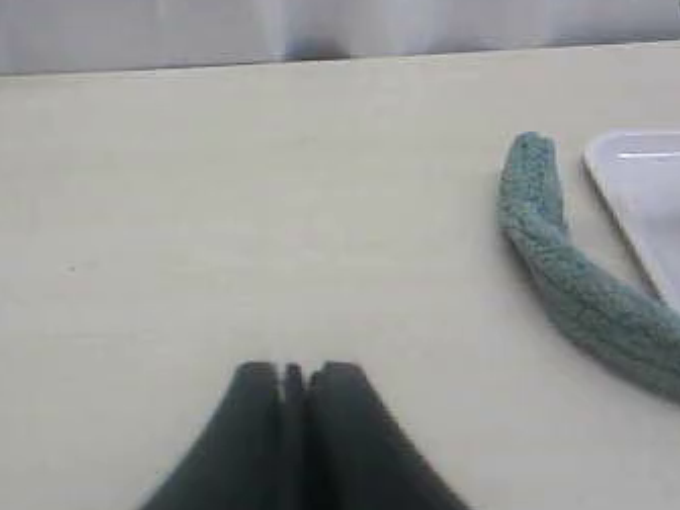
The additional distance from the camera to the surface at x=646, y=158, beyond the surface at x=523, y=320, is 10.7 cm.
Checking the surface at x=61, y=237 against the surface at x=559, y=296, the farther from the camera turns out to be the surface at x=61, y=237.
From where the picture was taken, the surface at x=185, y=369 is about 42.3 cm away.
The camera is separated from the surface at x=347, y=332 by 43.9 cm.
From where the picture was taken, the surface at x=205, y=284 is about 47.2 cm away.
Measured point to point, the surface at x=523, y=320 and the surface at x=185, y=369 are 14.8 cm apart.
